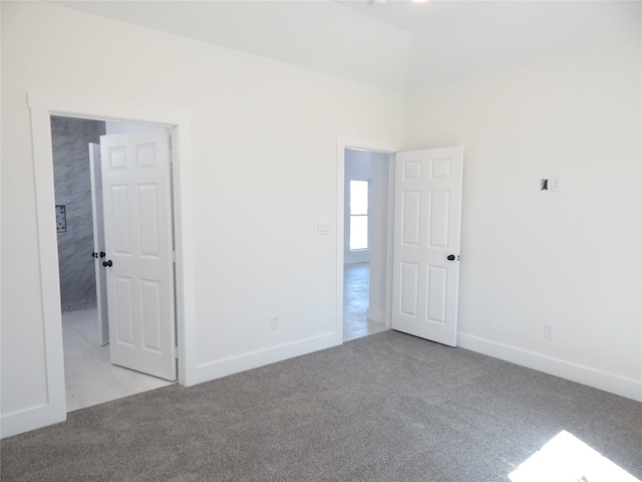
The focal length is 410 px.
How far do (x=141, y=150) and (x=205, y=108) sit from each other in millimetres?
627

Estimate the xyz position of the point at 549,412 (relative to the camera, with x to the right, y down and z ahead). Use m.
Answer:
(1.62, 1.21, 2.89)

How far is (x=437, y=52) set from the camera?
3.90m

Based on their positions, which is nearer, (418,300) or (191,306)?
(191,306)

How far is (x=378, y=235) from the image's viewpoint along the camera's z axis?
5.04m

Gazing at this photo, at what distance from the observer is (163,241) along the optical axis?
3281 millimetres

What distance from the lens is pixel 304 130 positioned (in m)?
3.84

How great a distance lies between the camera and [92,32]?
2.70 m

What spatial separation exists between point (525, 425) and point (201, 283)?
8.41 feet

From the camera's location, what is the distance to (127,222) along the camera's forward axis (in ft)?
11.3

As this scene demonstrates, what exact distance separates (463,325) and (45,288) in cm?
366

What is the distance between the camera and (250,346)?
3641 millimetres

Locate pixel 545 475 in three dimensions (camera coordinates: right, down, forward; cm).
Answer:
(122, 128, 222)

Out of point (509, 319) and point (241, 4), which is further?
point (509, 319)

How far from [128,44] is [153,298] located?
193cm

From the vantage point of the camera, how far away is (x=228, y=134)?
336 centimetres

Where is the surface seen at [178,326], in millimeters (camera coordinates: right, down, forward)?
(-1164, 699, 3324)

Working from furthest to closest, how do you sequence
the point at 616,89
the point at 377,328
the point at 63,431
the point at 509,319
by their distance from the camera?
the point at 377,328 > the point at 509,319 > the point at 616,89 > the point at 63,431

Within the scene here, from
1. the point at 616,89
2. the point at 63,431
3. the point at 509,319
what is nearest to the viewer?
the point at 63,431

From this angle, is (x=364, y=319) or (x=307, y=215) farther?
(x=364, y=319)

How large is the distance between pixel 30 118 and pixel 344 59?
258 centimetres

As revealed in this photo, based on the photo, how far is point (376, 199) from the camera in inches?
198

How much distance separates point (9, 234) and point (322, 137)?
8.56 ft
